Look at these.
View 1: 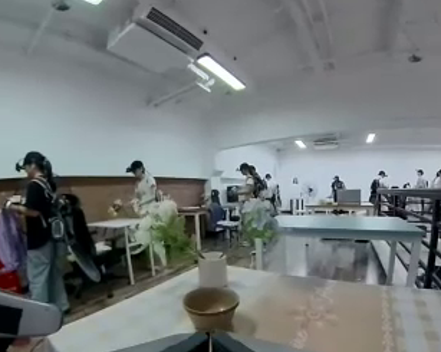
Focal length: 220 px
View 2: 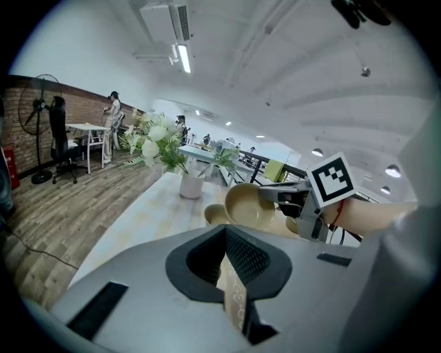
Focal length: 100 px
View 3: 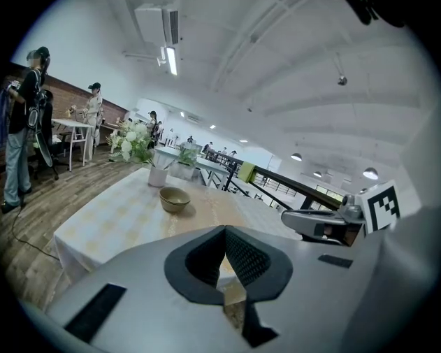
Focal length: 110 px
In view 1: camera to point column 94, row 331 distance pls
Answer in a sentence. Point column 94, row 331 lies at roughly 0.32 m from the camera.
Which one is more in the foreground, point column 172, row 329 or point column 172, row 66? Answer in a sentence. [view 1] Between point column 172, row 66 and point column 172, row 329, the nearer to the camera turns out to be point column 172, row 329.
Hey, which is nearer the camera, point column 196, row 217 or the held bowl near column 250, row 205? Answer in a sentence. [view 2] Between the held bowl near column 250, row 205 and point column 196, row 217, the nearer to the camera turns out to be the held bowl near column 250, row 205.
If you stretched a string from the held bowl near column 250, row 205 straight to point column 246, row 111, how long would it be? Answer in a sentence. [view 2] The distance separating the held bowl near column 250, row 205 and point column 246, row 111 is roughly 4.31 m.
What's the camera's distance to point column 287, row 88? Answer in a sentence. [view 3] The distance from the camera to point column 287, row 88 is 2.22 m.
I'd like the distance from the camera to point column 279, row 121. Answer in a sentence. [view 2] In camera coordinates, point column 279, row 121 has a depth of 3.71 m.
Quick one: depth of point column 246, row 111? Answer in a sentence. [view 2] The camera is separated from point column 246, row 111 by 3.61 m.
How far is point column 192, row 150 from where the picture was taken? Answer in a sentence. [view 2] From where the picture was taken, point column 192, row 150 is about 1.54 m away.
